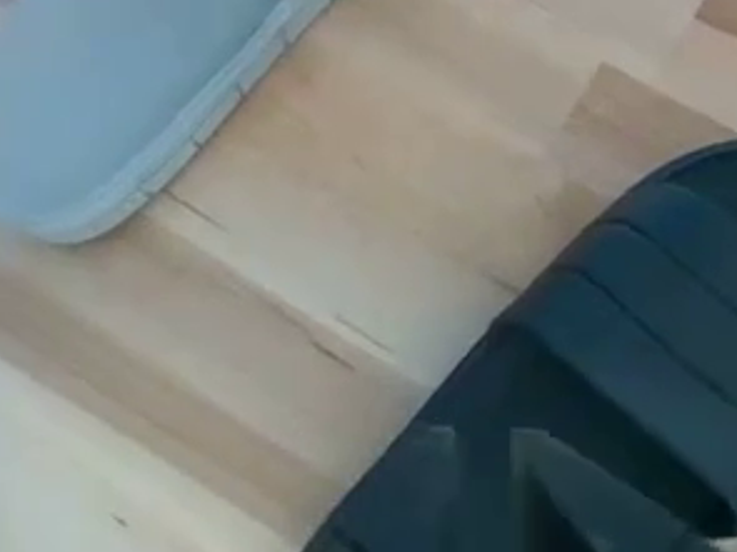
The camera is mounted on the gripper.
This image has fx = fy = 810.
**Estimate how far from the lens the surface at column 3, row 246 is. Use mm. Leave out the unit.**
326

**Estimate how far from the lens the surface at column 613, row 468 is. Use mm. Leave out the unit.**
233

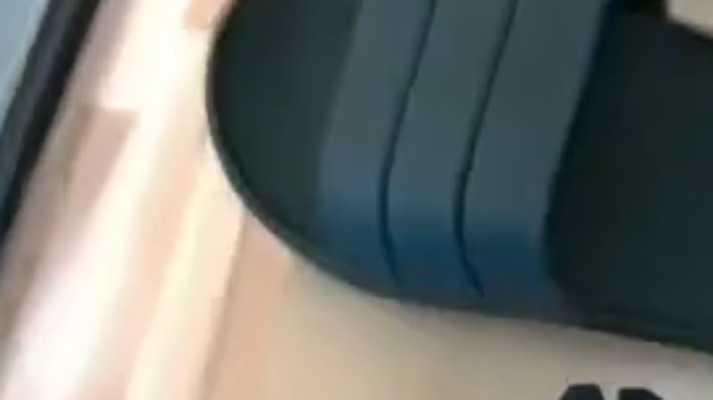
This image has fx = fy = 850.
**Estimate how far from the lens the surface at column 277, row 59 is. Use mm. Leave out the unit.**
266

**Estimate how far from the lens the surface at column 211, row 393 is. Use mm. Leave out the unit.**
440

